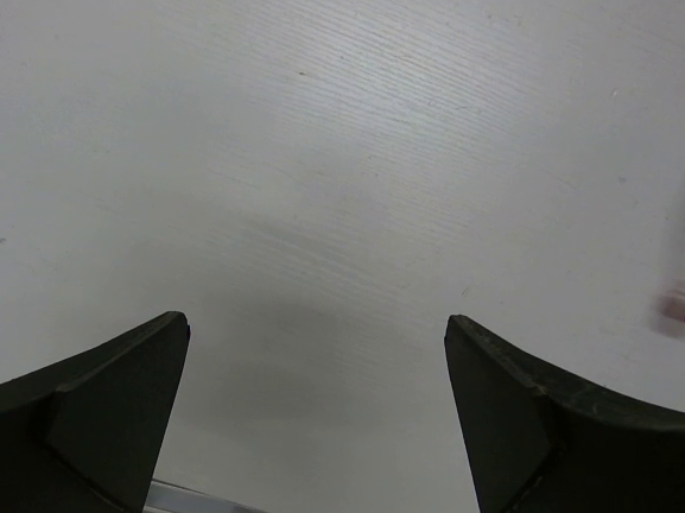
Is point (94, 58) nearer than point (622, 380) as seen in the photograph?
Yes

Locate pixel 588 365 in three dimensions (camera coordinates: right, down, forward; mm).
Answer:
(169, 75, 321)

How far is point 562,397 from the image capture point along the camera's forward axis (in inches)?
3.20

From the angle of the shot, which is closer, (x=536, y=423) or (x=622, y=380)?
(x=536, y=423)

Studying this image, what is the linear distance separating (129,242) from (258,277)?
0.084 m

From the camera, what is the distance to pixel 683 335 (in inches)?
12.58

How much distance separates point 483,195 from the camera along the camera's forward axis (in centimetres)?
29.6

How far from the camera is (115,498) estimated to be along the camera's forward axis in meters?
0.100

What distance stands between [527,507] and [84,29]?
31.6 centimetres

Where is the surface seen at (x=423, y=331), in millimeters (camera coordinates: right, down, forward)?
(54, 50, 311)

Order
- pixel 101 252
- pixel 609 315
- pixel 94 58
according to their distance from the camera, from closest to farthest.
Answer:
pixel 94 58
pixel 101 252
pixel 609 315

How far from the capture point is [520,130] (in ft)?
0.952

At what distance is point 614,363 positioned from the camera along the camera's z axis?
0.321 metres

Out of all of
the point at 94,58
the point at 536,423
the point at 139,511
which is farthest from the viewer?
the point at 94,58

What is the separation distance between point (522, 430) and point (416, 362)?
0.750ft

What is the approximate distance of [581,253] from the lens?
0.306 m

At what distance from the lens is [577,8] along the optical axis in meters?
0.279

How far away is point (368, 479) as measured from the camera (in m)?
0.330

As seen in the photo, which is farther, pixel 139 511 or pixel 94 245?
pixel 94 245

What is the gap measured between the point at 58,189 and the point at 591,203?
336 mm

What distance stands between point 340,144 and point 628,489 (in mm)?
251

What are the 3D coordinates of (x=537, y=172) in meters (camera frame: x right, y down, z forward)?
(0.122, -0.052, 0.295)

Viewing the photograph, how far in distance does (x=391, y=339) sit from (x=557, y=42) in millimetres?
208
